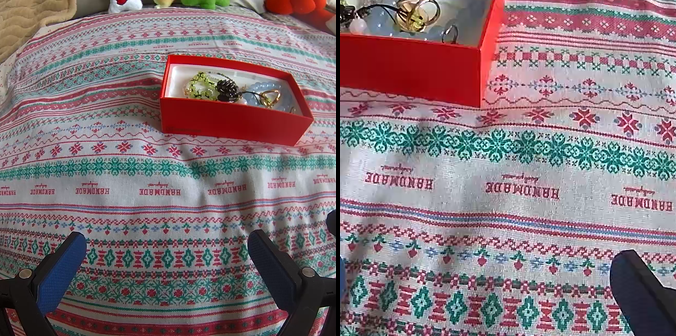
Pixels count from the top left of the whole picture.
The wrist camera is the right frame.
**Along the viewing direction, how far away is the surface at <584, 155>?**
19.3 cm.

**The surface at <537, 5> vs the surface at <358, 325>: how much deeper into the scene is the first?**
10.3 cm.

**If I drew a straight line from the surface at <590, 104> to the surface at <358, 325>, how long would it be?**
19.0 cm.

